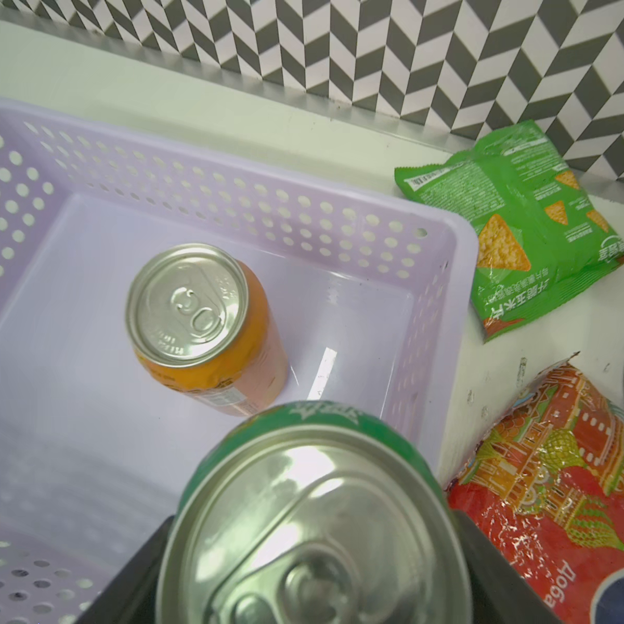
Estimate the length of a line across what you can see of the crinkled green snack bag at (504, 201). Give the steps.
True size ≈ 13.9 cm
Opposite edges: (473, 147), (563, 303)
Size in pixels = √((563 − 473)² + (303 − 147)²) = 180 px
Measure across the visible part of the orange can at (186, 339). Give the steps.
True size ≈ 6.1 cm
Opposite edges: (137, 356), (270, 311)
Size in pixels = √((270 − 137)² + (356 − 311)²) = 140 px
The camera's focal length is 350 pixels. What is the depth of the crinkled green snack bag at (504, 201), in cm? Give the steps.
Distance = focal length × true size ÷ size in pixels = 350 × 13.9 ÷ 180 = 27.0 cm
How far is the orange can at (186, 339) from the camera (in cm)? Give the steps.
Distance = focal length × true size ÷ size in pixels = 350 × 6.1 ÷ 140 = 15.2 cm
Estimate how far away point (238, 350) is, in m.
0.154
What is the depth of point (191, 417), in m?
0.249
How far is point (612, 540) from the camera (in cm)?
17.8
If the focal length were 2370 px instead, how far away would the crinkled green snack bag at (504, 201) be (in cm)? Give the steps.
Distance = focal length × true size ÷ size in pixels = 2370 × 13.9 ÷ 180 = 183.0 cm
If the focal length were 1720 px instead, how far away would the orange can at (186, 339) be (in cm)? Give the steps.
Distance = focal length × true size ÷ size in pixels = 1720 × 6.1 ÷ 140 = 74.9 cm
